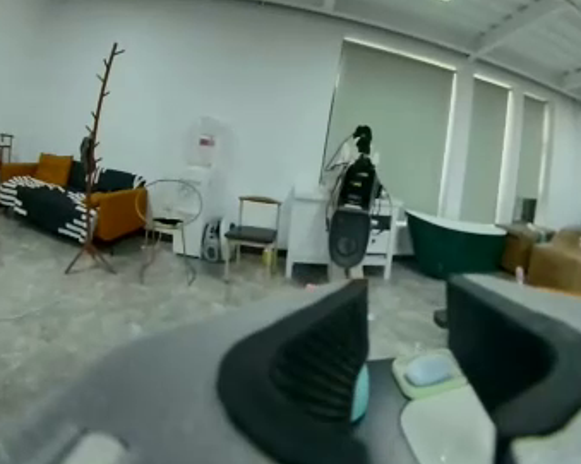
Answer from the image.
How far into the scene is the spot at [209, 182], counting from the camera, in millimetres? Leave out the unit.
2435
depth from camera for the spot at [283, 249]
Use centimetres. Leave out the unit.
262.0
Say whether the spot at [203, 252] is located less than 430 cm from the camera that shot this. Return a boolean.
True
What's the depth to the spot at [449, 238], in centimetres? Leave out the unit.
203.0
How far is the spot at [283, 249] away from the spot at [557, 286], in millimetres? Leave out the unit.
2591
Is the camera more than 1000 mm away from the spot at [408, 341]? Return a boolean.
True
